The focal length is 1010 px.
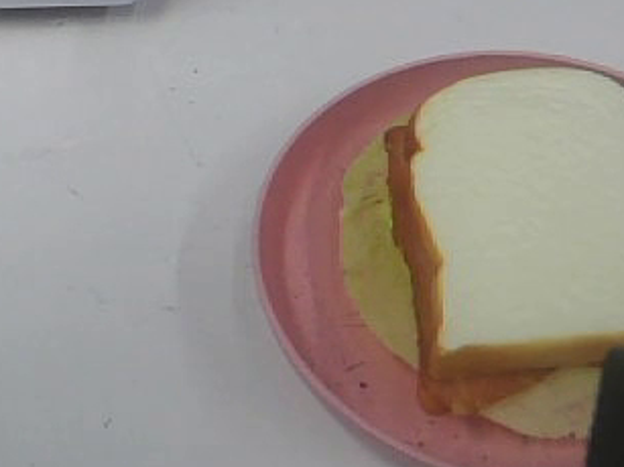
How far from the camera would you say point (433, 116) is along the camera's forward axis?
0.415m

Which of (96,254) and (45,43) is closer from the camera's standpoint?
(96,254)

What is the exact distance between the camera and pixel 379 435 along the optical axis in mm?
366

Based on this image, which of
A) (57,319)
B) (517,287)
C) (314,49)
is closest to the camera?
(517,287)

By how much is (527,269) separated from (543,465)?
0.070 m

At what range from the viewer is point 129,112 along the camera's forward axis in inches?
19.52

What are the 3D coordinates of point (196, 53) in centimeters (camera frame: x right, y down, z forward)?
(-6.0, -9.3, 51.9)

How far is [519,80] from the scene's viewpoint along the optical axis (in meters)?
0.425

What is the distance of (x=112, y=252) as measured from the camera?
0.445 metres

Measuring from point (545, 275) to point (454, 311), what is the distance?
0.036 metres

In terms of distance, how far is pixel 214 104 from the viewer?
1.630 feet

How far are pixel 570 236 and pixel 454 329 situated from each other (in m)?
0.059

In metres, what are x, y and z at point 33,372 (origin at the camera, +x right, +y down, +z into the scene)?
(-0.112, 0.056, 0.412)

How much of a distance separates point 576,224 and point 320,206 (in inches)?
4.43

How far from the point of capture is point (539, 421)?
0.374 metres

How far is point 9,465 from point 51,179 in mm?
141

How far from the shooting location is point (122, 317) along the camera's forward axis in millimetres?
424

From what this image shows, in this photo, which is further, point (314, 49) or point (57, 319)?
point (314, 49)

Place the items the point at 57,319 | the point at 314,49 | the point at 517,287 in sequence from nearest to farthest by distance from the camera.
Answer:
the point at 517,287 < the point at 57,319 < the point at 314,49

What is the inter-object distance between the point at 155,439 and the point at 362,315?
94 mm

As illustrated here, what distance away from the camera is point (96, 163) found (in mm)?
477

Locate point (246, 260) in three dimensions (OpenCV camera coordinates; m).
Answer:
(-0.028, 0.012, 0.439)

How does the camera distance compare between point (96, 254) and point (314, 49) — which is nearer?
point (96, 254)
